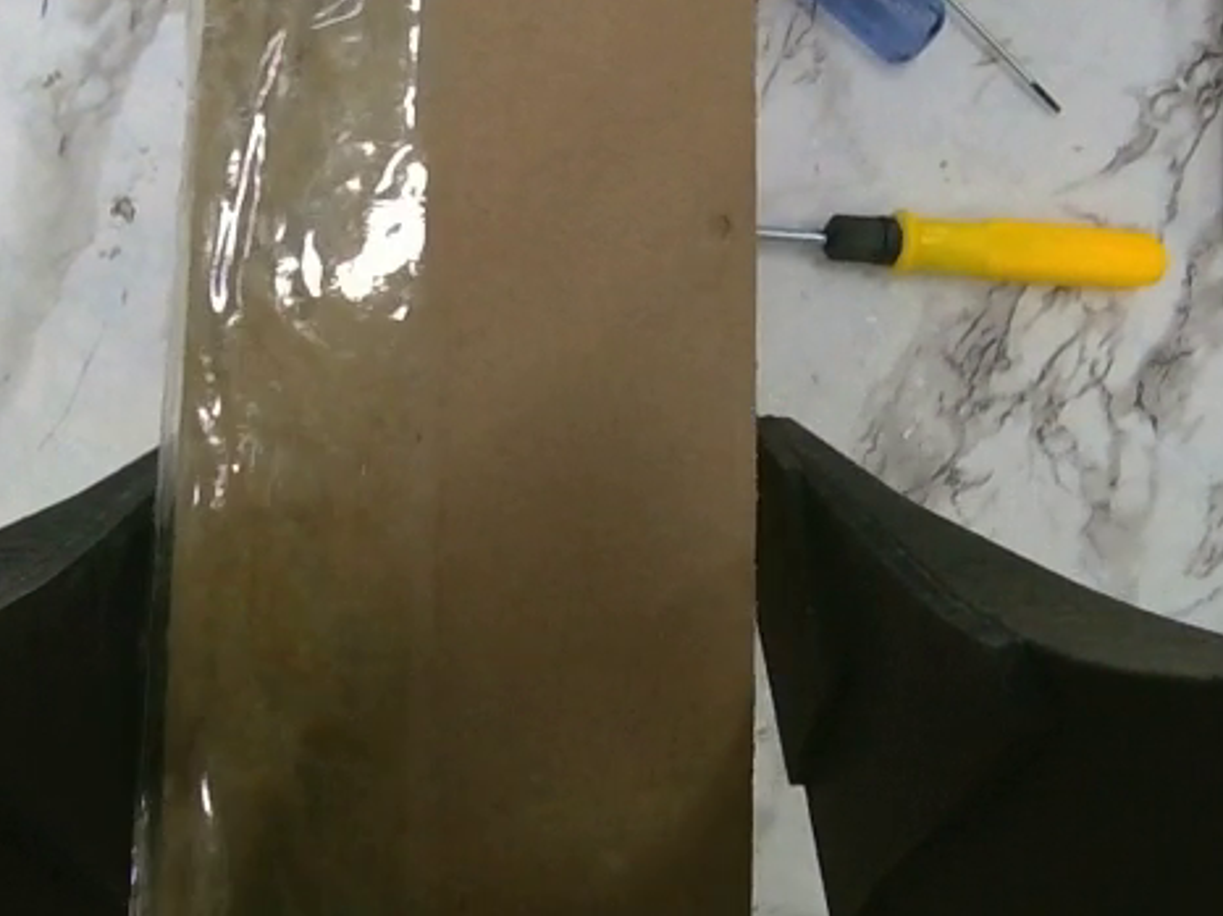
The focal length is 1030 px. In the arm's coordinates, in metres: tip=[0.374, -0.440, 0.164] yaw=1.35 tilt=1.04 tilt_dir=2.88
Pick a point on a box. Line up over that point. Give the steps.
Box: at (463, 486)
Where the gripper would land: (502, 439)
Offset right in the image ≈ -0.006 m
Offset up in the image ≈ -0.006 m
Image right, in the arm's axes = (cos(yaw), sin(yaw)) = (cos(1.35), sin(1.35)) = (0.219, 0.976)
Image up, in the arm's axes = (-sin(yaw), cos(yaw)) = (-0.976, 0.219)
Move = offset right × image right + offset up × image up = -0.006 × (0.219, 0.976) + (-0.006) × (-0.976, 0.219) = (0.005, -0.007) m
Target = tip + move = (0.374, -0.440) + (0.005, -0.007) = (0.379, -0.447) m
Distance to move = √(0.005² + (-0.007)²) = 0.009 m
Lined up to begin with (within 0.02 m)? 0.009 < 0.02, so yes
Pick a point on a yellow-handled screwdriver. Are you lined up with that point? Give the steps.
Yellow-handled screwdriver: at (1003, 250)
Where the gripper would land: (502, 439)
Offset right in the image ≈ 0.145 m
Offset up in the image ≈ 0.057 m
Image right, in the arm's axes = (cos(yaw), sin(yaw)) = (cos(1.35), sin(1.35)) = (0.219, 0.976)
Image up, in the arm's axes = (-sin(yaw), cos(yaw)) = (-0.976, 0.219)
Move = offset right × image right + offset up × image up = 0.145 × (0.219, 0.976) + 0.057 × (-0.976, 0.219) = (-0.024, 0.154) m
Target = tip + move = (0.374, -0.440) + (-0.024, 0.154) = (0.350, -0.286) m
Distance to move = √((-0.024)² + 0.154²) = 0.156 m
Lined up (within 0.02 m)? 0.156 ≥ 0.02, so no
